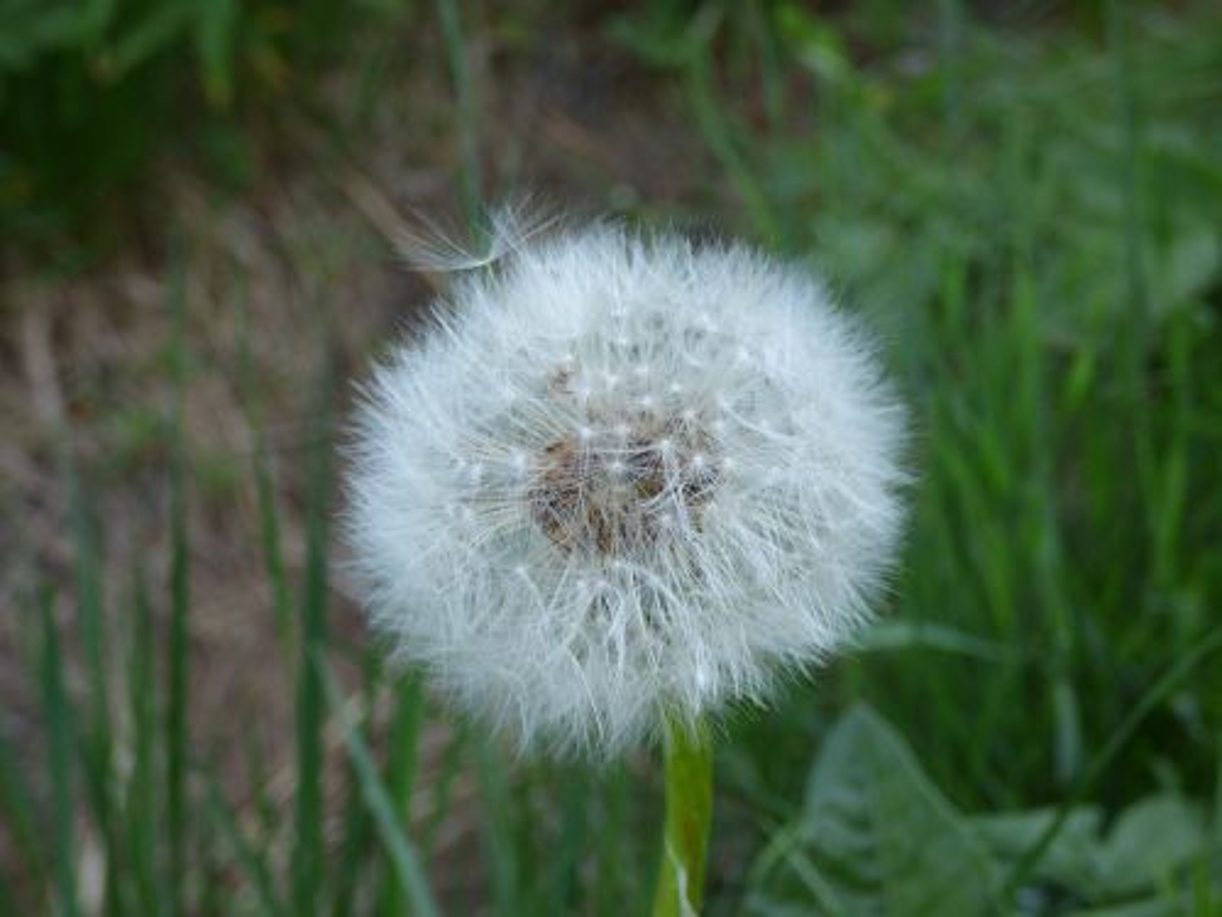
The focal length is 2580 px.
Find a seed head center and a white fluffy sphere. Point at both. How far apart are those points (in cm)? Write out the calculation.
Seed head center: at (624, 485), depth ≈ 20.4 cm
White fluffy sphere: at (621, 485), depth ≈ 20.4 cm
Gap across the image ≈ 0.0 cm
Depth gap = 20.4 − 20.4 = 0.0 cm
Distance = √(gap across the image² + depth gap²) = √(0.0² + 0.0²) = 0.0 cm
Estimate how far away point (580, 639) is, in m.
0.206
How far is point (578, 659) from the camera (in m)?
0.207
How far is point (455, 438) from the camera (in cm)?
21.6
